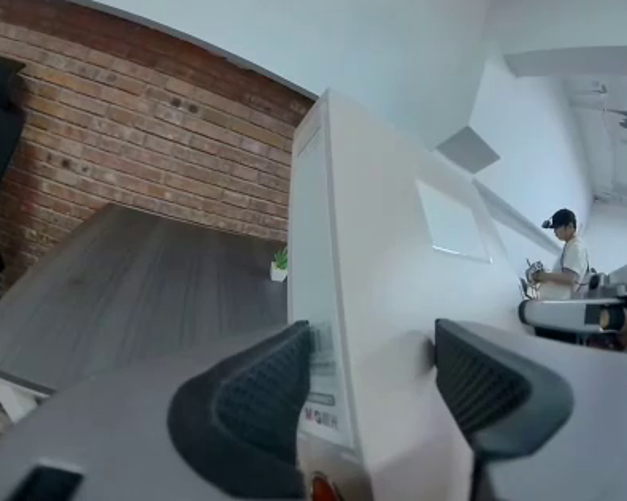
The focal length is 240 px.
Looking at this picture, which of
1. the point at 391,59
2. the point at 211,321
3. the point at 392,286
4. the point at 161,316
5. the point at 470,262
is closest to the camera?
the point at 392,286

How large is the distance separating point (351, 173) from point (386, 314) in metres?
0.067

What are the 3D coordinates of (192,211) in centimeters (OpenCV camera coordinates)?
(-50.9, -14.8, 98.6)

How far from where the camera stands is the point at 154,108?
0.767 meters

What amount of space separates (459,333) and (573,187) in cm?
417.8

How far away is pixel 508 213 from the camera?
1.722 metres

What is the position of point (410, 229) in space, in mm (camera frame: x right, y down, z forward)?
(48, -10, 114)

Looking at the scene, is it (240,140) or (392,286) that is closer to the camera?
(392,286)

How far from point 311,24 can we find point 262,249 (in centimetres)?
91.8

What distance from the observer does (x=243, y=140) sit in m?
0.925

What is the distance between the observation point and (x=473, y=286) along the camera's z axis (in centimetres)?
12.1

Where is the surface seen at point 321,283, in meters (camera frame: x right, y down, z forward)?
(0.003, 0.013, 0.100)

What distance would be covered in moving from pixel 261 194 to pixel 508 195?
180.2cm

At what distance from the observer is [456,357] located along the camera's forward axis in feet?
0.254

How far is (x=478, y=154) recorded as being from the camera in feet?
3.302

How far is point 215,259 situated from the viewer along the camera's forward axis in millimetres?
816

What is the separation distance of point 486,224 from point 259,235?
1.043 m

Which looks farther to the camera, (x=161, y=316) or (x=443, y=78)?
(x=443, y=78)

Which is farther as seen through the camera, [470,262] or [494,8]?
[494,8]

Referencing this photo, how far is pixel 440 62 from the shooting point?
865mm

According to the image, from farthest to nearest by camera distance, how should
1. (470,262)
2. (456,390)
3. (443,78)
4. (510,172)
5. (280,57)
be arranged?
1. (510,172)
2. (443,78)
3. (280,57)
4. (470,262)
5. (456,390)

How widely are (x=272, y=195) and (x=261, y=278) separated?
420 millimetres

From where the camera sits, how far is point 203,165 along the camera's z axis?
3.024 feet
